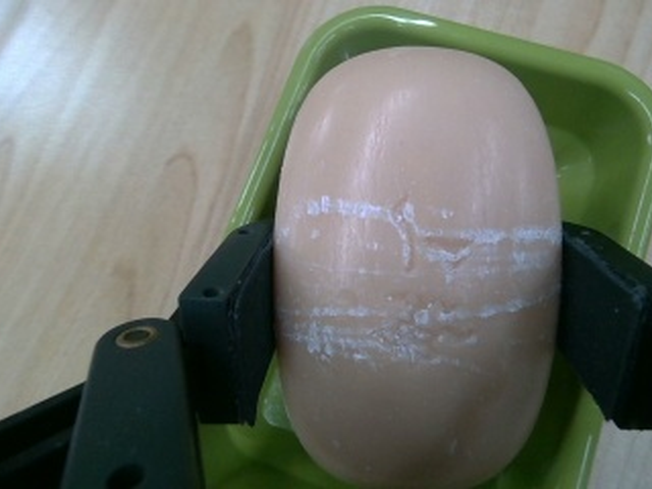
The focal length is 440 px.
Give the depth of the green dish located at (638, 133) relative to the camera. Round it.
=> Approximately 9 centimeters.
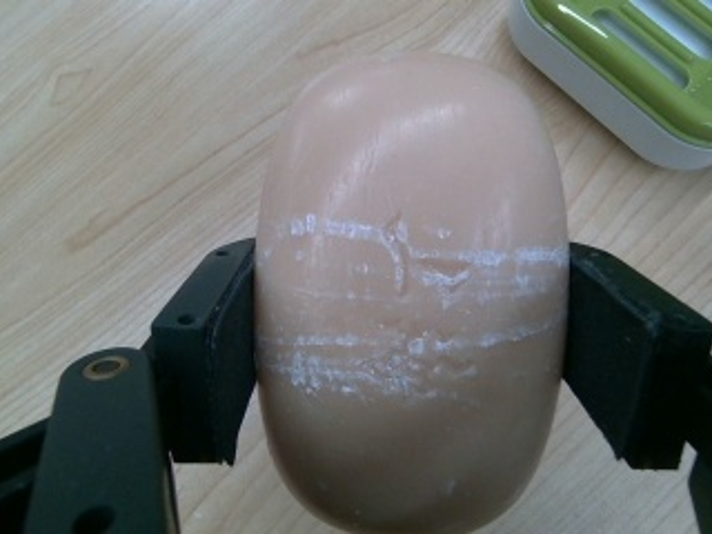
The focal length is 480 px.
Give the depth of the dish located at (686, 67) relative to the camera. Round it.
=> Approximately 17 centimeters.
